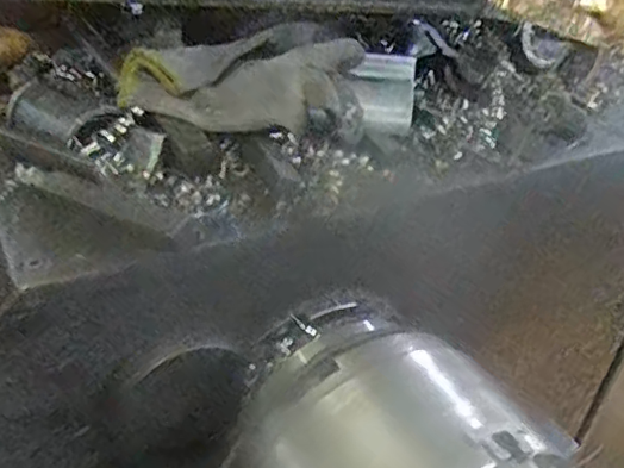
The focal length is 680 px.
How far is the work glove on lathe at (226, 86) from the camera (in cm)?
52.4
